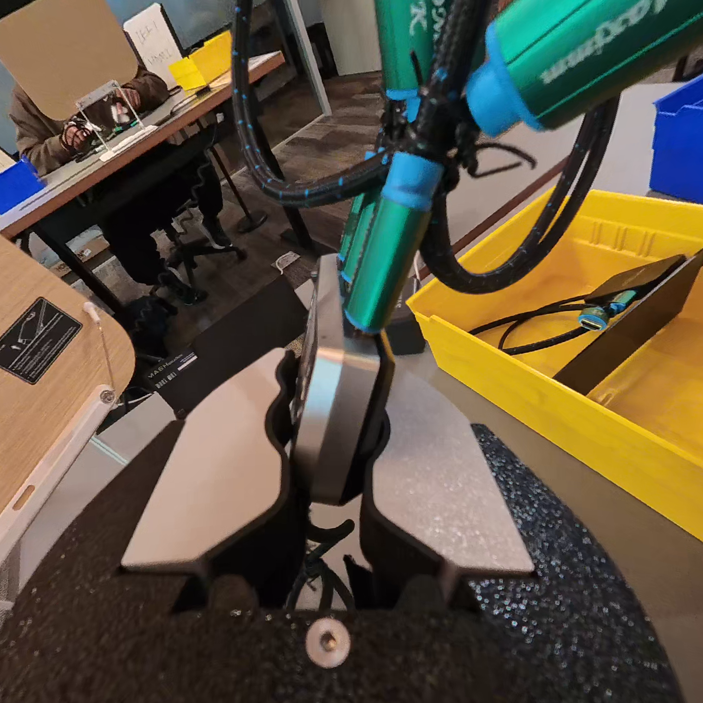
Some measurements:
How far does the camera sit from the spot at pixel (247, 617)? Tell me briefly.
0.048 m, roughly.
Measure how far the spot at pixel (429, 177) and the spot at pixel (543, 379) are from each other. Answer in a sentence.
They're about 0.250 m apart.
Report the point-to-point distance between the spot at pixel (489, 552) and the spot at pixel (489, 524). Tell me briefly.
About 0.006 m, straight-line.
